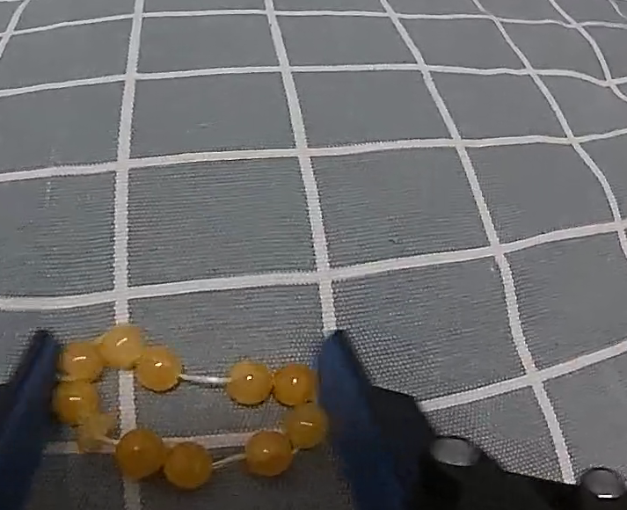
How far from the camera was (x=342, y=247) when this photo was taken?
0.451 ft

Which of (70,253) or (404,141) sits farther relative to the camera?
(404,141)

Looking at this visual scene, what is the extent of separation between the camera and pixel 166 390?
0.361 feet

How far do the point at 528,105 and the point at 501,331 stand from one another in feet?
0.302

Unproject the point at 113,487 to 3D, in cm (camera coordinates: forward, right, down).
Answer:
(9.8, -3.9, 4.9)

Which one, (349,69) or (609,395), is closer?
(609,395)

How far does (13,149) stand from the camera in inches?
5.36

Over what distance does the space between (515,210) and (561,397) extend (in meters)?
0.056

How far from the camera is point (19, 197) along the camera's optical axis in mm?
129

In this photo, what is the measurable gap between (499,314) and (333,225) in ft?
0.163

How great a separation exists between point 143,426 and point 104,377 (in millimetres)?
14

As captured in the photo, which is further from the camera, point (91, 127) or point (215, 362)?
point (91, 127)

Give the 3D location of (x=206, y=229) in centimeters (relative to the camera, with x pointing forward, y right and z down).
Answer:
(13.3, -2.7, -0.6)

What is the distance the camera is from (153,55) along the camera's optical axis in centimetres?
16.7

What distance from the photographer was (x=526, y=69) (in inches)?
7.69

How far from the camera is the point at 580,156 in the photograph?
0.171 metres

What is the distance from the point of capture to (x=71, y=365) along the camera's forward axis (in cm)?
10.7

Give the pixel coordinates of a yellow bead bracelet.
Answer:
[192, 412]
